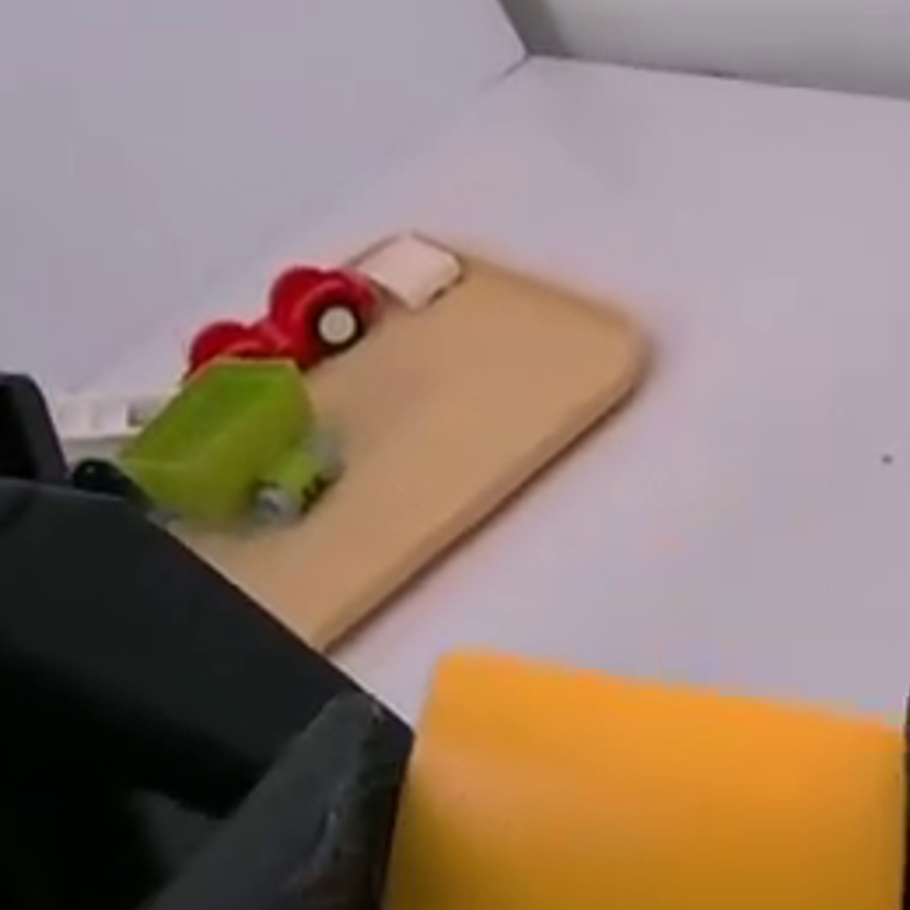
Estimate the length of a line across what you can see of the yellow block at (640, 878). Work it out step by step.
True span ~ 3.1 cm
Edge pixels: (389, 869), (900, 888)
Apparent span = sqrt((900 - 389)**2 + (888 - 869)**2) = 511 px
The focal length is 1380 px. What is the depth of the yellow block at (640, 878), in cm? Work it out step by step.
Depth = focal length * true span / apparent span = 1380 * 3.1 / 511 = 8.4 cm
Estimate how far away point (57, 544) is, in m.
0.12
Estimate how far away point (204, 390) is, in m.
0.57
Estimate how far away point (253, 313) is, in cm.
75.6
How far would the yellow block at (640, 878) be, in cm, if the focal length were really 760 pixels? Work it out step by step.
Depth = focal length * true span / apparent span = 760 * 3.1 / 511 = 4.6 cm
